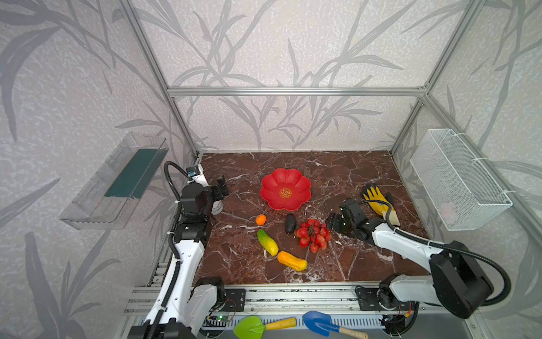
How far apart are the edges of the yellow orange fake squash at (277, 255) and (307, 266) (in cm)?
12.4
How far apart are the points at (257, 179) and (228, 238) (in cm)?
33.9
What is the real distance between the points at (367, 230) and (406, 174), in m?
0.72
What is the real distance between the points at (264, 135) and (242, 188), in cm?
33.0
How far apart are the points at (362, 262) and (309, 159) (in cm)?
59.1
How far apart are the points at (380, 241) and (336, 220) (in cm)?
22.2
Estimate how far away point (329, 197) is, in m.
1.05
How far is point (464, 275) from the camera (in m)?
0.46
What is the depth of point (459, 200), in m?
0.79
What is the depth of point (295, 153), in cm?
124.1
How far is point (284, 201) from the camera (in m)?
1.02
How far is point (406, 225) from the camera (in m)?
0.95
